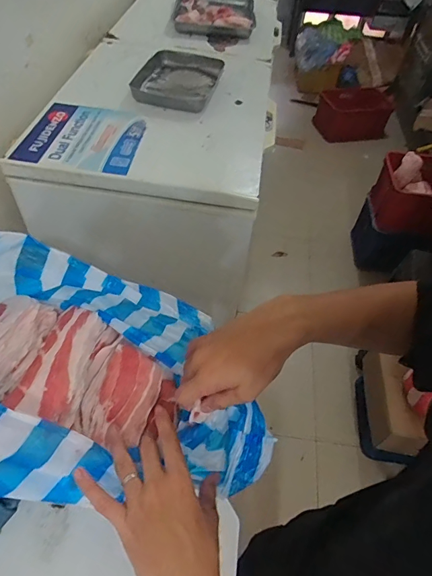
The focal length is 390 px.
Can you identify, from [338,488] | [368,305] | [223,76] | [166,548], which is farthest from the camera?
[338,488]

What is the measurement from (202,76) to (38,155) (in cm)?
63.7

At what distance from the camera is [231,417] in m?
0.483

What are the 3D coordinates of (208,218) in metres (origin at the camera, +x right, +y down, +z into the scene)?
(-0.021, -0.188, 1.044)

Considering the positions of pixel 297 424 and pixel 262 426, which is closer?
pixel 262 426

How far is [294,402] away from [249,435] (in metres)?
1.272

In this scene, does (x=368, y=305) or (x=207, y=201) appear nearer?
(x=368, y=305)

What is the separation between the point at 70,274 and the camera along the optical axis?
0.483 m

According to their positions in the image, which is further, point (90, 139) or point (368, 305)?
point (90, 139)

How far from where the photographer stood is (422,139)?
97.23 inches

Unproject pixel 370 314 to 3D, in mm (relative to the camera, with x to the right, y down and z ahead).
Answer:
(179, 31, 448)

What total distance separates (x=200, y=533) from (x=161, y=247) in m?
0.996

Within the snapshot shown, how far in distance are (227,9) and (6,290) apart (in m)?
1.571

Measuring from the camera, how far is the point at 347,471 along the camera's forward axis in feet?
5.128

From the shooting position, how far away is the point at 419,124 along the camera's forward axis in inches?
90.49

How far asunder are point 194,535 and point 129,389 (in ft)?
0.650

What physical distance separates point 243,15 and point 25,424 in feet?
5.698

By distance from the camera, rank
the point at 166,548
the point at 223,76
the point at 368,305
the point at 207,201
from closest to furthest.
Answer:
the point at 166,548 → the point at 368,305 → the point at 207,201 → the point at 223,76

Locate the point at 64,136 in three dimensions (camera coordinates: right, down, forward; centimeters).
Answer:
(-40.5, -40.7, 103.9)

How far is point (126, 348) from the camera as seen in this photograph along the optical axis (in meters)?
0.507

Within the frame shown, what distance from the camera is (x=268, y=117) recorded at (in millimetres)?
1225

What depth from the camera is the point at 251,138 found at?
1.125m

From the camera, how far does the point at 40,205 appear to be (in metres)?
1.093
